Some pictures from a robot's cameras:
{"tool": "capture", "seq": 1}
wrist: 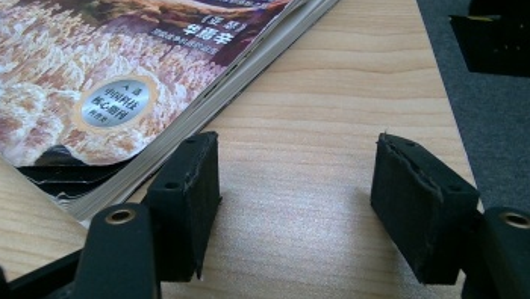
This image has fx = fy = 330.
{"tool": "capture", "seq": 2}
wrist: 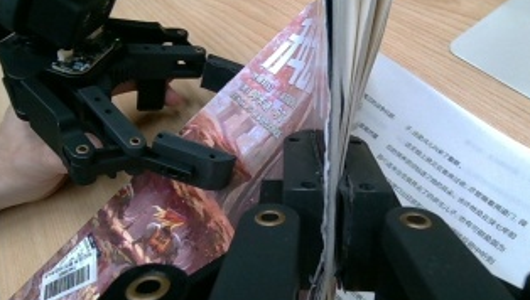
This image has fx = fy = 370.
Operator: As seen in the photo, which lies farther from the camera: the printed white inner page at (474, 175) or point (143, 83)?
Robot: point (143, 83)
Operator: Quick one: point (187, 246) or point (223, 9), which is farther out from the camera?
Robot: point (223, 9)
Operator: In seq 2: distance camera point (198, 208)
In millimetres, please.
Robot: 203
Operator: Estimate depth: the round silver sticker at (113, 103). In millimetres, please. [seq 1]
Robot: 121
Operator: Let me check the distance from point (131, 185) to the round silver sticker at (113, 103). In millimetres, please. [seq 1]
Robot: 32
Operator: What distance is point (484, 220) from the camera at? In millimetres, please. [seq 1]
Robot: 65
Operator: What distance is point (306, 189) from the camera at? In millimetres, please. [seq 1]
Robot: 114
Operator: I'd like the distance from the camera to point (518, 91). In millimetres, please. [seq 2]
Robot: 195
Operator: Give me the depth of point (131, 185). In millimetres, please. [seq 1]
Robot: 110
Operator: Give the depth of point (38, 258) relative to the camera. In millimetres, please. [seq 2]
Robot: 248
